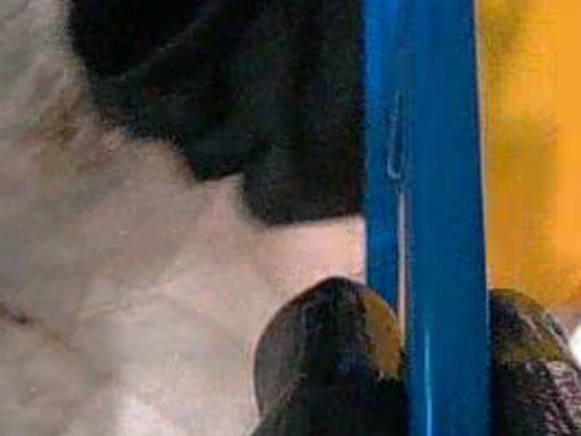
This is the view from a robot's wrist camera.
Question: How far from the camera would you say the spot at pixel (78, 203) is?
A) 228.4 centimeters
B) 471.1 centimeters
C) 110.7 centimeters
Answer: C

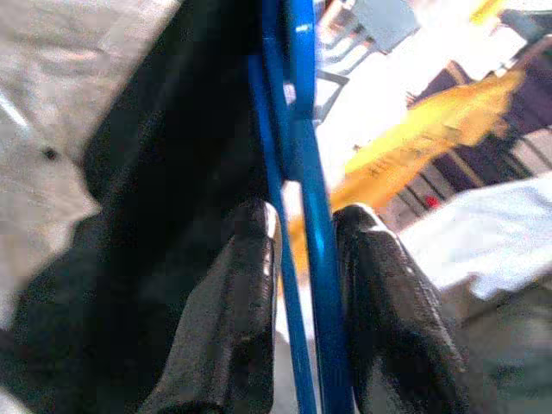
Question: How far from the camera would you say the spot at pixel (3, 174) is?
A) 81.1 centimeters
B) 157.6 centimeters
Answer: A

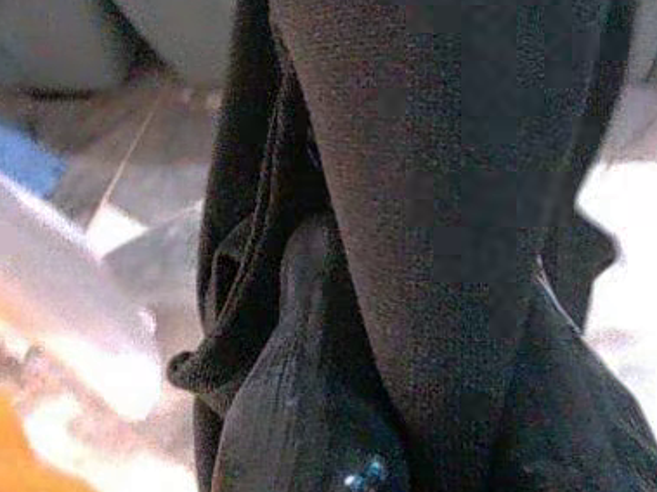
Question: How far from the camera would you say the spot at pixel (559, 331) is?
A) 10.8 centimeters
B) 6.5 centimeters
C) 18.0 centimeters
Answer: B

